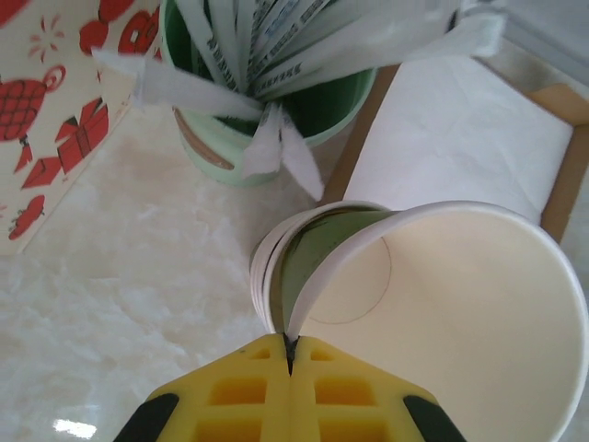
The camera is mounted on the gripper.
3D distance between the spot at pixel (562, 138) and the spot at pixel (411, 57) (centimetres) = 30.3
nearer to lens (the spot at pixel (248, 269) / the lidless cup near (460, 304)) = lidless cup near (460, 304)
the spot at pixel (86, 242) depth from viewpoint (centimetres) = 28.9
